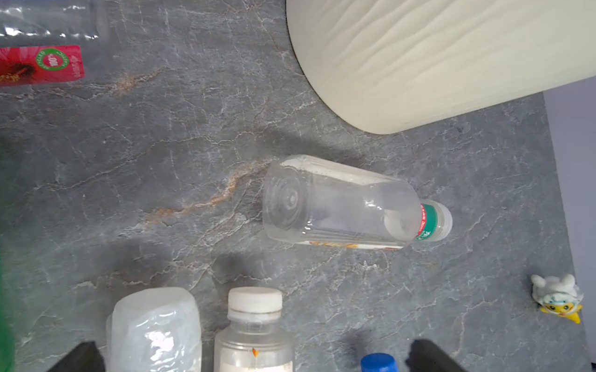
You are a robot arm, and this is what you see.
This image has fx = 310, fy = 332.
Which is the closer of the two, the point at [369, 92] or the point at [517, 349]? The point at [369, 92]
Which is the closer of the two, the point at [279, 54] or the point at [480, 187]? The point at [279, 54]
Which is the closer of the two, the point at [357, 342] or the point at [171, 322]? The point at [171, 322]
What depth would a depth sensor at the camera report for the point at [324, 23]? Approx. 28.3 centimeters
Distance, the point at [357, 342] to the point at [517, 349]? Approx. 27.4 centimeters
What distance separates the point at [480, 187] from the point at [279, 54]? Approx. 33.1 centimeters
